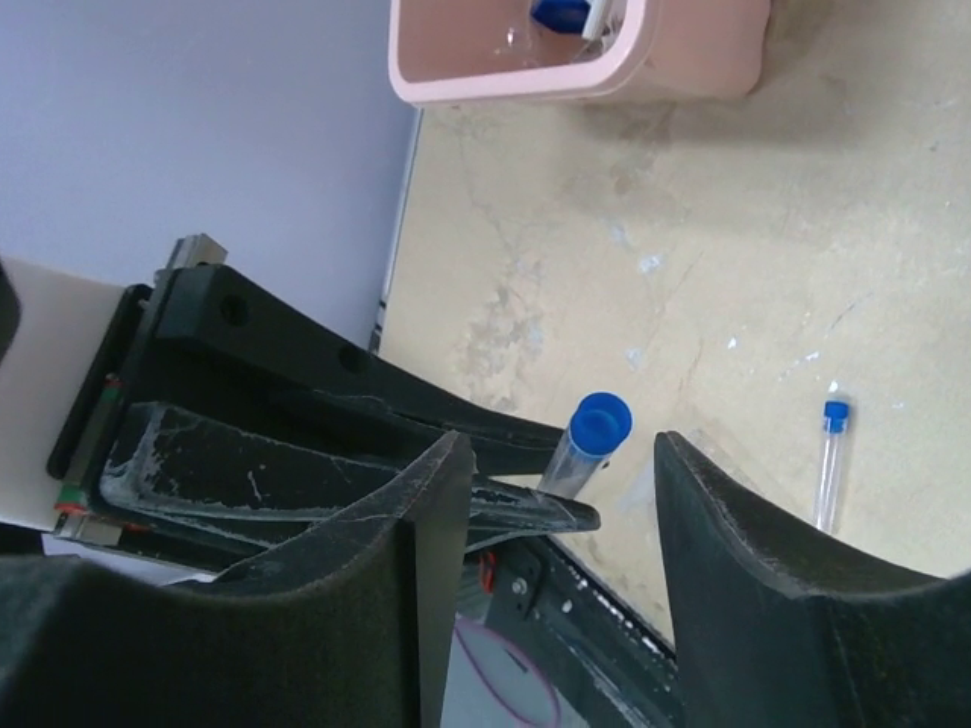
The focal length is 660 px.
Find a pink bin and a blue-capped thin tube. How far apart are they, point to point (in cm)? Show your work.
Pink bin: at (683, 53), depth ≈ 32.5 cm
Blue-capped thin tube: at (836, 408), depth ≈ 37.4 cm
Offset in the image plane ≈ 20.2 cm
Depth offset = 37.4 - 32.5 = 4.9 cm
Straight-line distance = √(offset in the image plane² + depth offset²) = √(20.2² + 4.9²) = 20.8 cm
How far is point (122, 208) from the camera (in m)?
0.577
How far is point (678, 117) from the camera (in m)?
0.443
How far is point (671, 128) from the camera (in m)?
0.448
